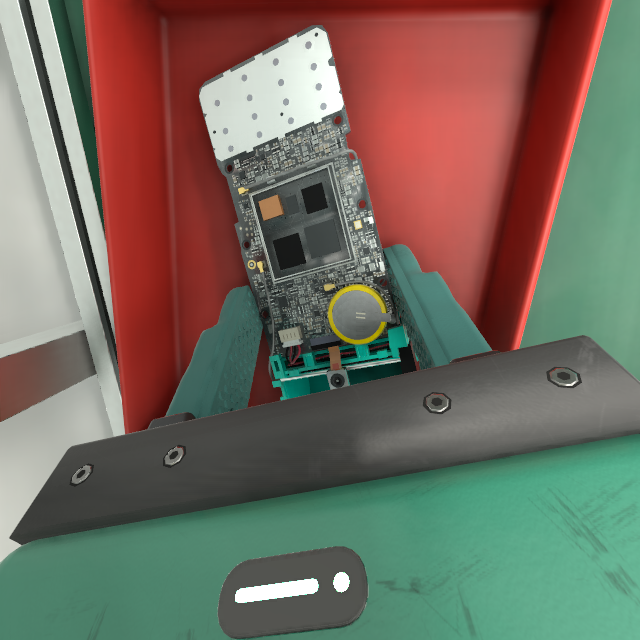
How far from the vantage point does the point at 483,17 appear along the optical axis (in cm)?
13.1

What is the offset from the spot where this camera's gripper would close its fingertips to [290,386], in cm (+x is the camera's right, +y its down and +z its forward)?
(-1.4, 4.8, 1.1)

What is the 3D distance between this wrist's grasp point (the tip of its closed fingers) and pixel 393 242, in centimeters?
4.2

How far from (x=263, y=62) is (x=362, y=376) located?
0.477ft

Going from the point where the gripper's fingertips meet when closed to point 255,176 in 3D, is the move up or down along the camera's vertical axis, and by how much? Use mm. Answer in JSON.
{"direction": "up", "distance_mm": 45}

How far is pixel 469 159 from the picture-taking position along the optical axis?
0.476 feet

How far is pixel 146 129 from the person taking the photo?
0.15 metres

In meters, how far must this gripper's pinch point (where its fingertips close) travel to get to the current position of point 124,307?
0.09

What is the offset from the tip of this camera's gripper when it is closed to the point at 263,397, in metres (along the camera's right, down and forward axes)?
(-0.033, 0.061, 0.045)

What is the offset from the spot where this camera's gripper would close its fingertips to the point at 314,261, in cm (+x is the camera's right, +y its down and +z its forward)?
(-0.2, -0.9, -1.0)

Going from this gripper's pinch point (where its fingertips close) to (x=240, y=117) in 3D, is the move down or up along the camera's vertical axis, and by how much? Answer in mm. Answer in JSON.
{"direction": "up", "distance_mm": 69}

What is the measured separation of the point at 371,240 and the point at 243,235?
5.7 centimetres

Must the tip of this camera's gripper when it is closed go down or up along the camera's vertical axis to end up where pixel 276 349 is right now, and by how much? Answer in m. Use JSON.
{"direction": "down", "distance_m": 0.029}

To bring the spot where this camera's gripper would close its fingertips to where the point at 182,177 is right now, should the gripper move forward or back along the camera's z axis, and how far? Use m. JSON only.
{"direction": "forward", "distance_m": 0.020}

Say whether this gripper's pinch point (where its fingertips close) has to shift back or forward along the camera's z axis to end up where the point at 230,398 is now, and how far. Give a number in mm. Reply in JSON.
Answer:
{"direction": "back", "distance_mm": 46}

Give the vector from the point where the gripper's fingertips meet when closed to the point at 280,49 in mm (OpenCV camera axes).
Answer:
(-15, -89, -22)

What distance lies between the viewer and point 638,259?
0.476 feet

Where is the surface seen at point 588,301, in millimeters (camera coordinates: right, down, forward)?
(123, -8, 153)

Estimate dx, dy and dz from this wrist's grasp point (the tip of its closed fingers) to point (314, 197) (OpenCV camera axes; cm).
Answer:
(-0.2, -3.4, -1.6)

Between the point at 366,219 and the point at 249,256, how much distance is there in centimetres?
5.4
